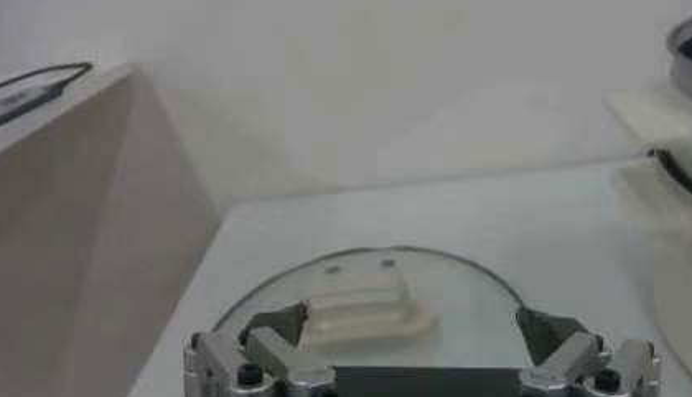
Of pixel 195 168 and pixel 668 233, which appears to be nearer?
pixel 668 233

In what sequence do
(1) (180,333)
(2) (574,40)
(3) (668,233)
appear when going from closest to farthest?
(3) (668,233), (1) (180,333), (2) (574,40)

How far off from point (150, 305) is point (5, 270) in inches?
8.17

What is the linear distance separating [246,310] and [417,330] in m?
0.178

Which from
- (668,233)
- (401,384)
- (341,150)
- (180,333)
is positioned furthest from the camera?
(341,150)

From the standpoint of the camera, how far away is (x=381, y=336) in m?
0.448

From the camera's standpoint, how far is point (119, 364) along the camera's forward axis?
87.3 cm

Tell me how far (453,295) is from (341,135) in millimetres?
270

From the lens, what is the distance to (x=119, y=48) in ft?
2.141

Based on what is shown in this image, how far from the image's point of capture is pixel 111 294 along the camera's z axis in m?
0.814

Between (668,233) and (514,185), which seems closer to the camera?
(668,233)

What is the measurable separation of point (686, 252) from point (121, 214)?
0.669 m

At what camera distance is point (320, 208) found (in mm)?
669

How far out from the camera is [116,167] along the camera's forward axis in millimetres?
723

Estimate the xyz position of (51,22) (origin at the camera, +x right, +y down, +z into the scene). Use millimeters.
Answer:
(-338, -204, 648)

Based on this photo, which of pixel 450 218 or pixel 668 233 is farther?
pixel 450 218

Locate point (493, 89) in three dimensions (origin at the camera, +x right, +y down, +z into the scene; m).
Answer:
(0.174, -0.128, 0.622)

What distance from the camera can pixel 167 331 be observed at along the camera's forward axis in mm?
515

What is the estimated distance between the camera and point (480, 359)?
1.348 feet

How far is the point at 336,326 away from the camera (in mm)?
419

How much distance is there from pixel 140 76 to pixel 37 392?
1.904ft

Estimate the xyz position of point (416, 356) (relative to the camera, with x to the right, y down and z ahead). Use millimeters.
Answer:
(56, 124, 428)

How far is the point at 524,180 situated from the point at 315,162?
0.258 m
